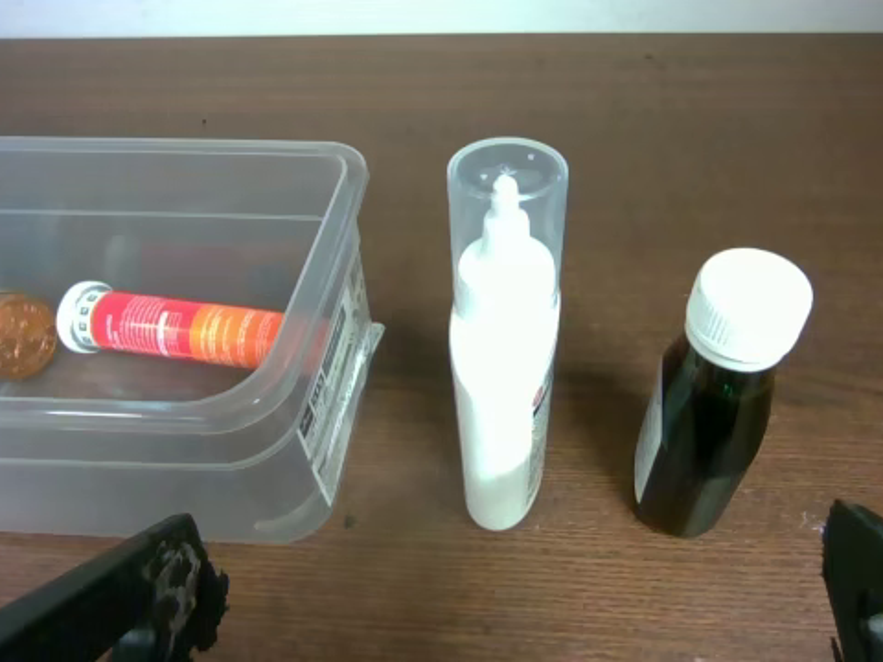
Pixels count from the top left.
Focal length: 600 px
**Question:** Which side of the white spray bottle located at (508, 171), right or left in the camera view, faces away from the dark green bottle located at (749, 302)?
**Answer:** left

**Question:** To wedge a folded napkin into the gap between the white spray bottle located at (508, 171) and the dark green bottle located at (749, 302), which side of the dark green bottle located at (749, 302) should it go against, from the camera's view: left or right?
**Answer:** left

